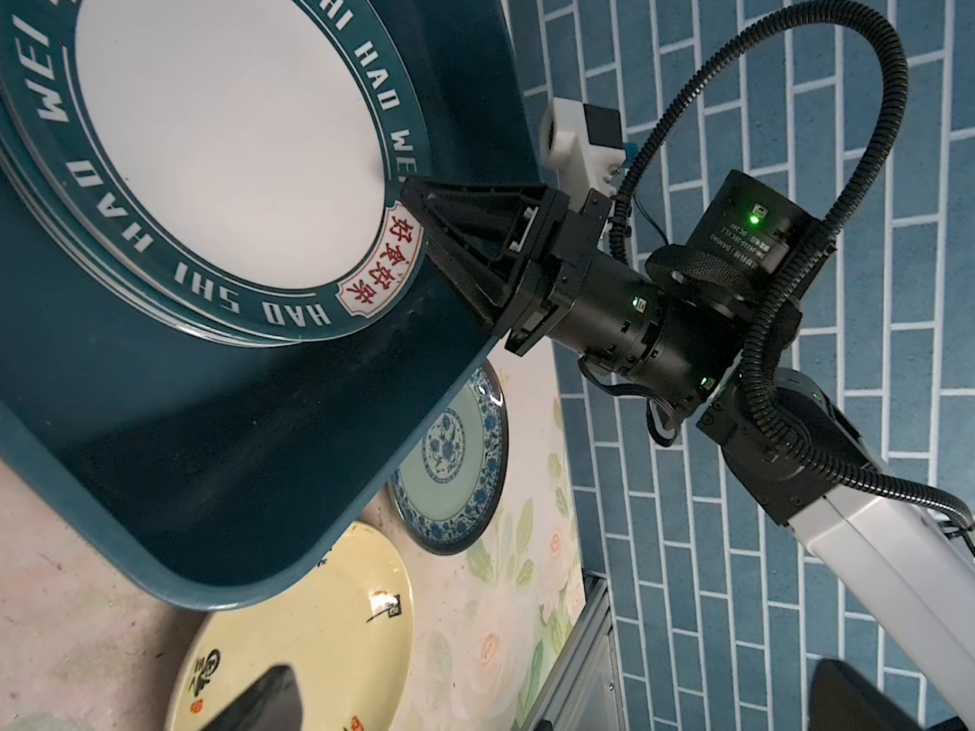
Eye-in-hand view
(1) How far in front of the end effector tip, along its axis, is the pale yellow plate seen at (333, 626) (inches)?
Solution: 6
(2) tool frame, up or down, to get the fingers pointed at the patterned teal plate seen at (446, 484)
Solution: down
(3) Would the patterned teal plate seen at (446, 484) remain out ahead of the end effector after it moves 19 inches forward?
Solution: no
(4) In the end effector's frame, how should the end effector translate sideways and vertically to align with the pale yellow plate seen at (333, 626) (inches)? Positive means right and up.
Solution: (-5, -7)
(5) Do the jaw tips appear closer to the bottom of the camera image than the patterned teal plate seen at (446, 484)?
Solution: yes
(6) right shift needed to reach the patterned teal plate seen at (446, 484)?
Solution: no
